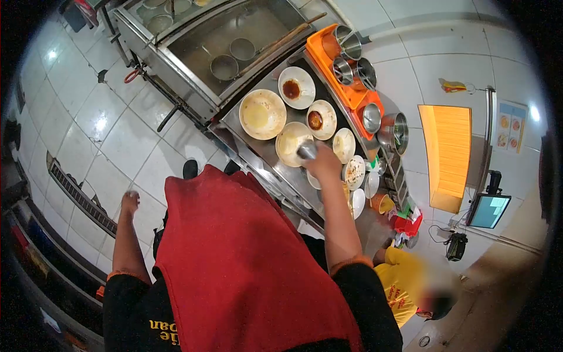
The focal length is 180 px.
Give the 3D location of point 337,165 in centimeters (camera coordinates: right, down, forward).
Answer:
(15.9, -3.2, 46.7)

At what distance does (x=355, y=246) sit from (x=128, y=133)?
1.53 m

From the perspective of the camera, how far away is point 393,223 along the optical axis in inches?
61.83

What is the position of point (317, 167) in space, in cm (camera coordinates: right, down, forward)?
(10.3, -2.4, 46.2)

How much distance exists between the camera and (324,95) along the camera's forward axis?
70.7 cm

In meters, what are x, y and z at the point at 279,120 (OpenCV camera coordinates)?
(0.006, -0.186, 0.579)

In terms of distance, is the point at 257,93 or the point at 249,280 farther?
the point at 257,93

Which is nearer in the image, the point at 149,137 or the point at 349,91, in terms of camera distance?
the point at 349,91

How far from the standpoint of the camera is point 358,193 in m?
0.90

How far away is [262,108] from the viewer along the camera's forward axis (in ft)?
1.93

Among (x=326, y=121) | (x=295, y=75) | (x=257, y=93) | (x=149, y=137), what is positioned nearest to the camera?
(x=257, y=93)

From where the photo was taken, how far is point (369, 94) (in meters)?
0.71

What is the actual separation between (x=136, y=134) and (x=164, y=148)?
273 mm

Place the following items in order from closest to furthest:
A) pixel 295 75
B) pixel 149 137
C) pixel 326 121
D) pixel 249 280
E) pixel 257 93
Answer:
pixel 249 280 < pixel 257 93 < pixel 295 75 < pixel 326 121 < pixel 149 137

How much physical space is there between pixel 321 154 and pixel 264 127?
211 millimetres

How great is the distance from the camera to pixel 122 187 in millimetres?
1081

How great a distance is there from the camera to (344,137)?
771 millimetres

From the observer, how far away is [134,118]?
986mm

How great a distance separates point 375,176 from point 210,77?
97.0cm

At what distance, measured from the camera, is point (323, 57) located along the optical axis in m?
0.55

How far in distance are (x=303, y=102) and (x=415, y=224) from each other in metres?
1.56

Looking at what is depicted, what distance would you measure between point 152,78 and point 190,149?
2.097ft

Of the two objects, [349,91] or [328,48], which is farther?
[349,91]
